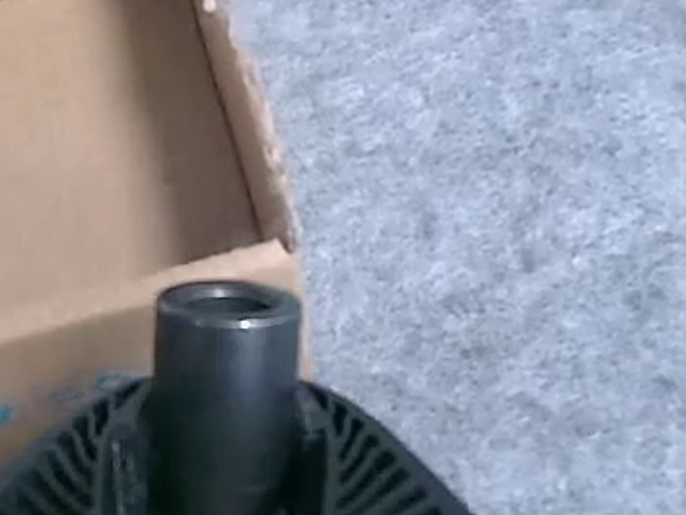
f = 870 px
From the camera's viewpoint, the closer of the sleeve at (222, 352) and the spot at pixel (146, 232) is the sleeve at (222, 352).
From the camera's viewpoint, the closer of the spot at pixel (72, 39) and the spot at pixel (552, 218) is the spot at pixel (552, 218).
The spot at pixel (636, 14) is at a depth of 24 cm.
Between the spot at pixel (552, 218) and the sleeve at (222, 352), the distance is 12 cm.
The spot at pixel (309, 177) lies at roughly 21 cm from the camera.
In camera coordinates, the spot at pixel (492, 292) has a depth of 20 cm.
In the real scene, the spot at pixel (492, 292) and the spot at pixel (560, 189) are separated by 3 cm, point to point.
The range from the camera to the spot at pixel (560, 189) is 21 cm.
